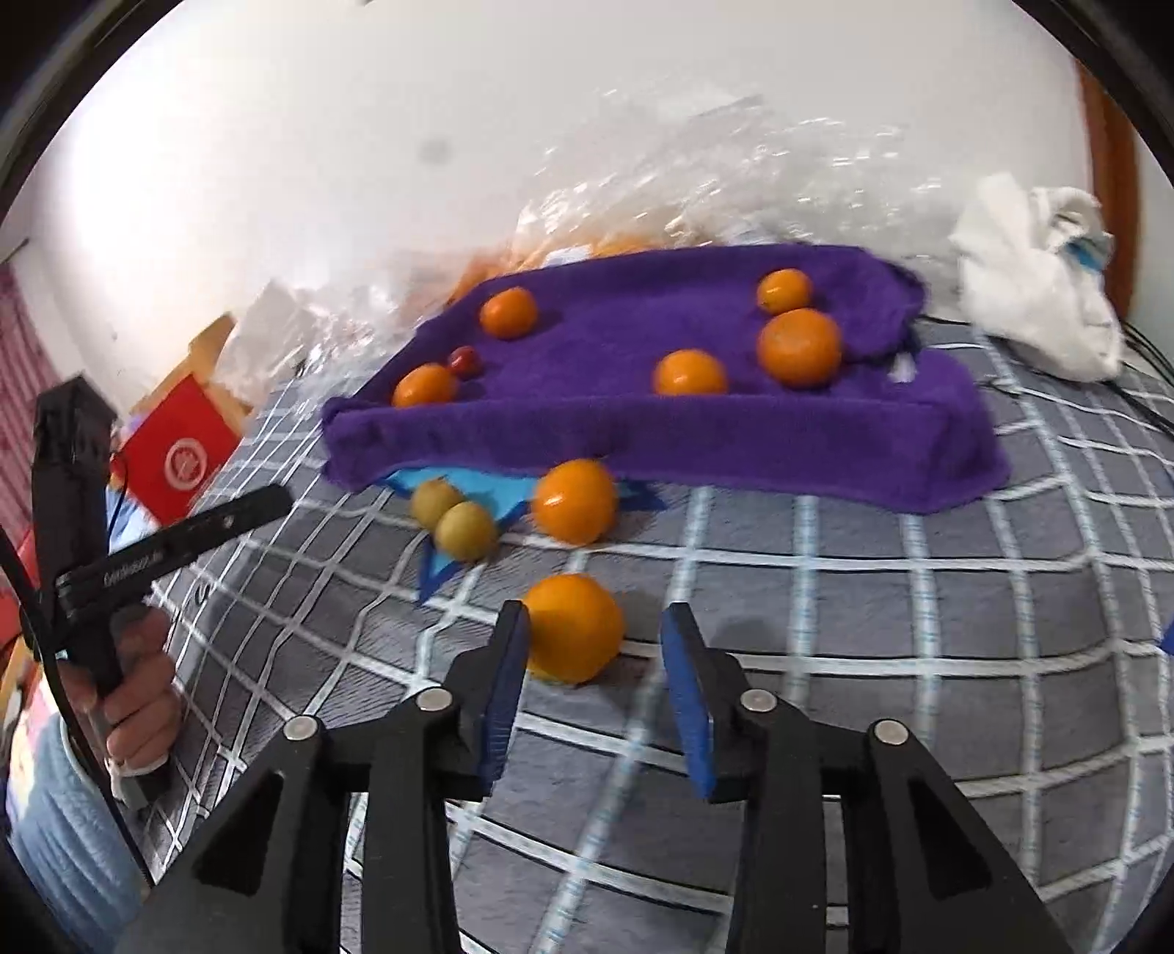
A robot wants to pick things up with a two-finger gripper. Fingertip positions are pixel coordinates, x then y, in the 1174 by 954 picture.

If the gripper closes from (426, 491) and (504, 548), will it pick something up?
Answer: Yes

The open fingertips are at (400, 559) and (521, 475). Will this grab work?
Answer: No

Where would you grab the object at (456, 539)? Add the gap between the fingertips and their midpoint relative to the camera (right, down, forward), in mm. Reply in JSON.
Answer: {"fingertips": [[416, 561], [489, 490]], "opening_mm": 46, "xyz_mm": [-63, 11, 193]}

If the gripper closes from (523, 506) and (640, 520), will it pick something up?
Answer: Yes

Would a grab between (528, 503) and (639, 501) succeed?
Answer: Yes

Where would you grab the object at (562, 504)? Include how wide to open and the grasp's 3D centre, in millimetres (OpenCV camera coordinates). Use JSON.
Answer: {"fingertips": [[514, 510], [651, 506]], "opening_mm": 58, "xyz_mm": [-7, 3, 179]}

